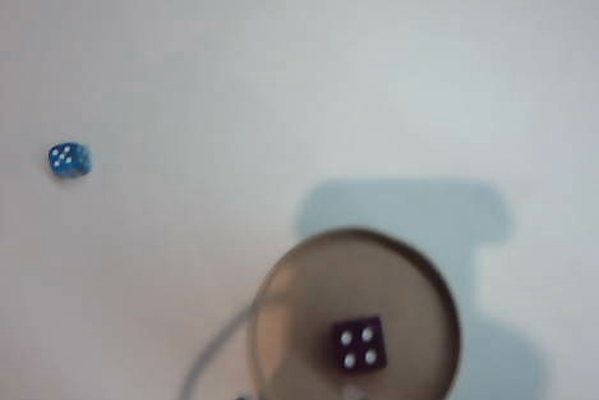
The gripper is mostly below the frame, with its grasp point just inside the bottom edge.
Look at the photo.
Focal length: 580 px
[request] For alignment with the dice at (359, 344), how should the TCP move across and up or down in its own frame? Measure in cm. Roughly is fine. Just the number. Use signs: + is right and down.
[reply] 1, 3
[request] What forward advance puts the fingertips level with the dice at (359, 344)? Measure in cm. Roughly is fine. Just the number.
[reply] 4
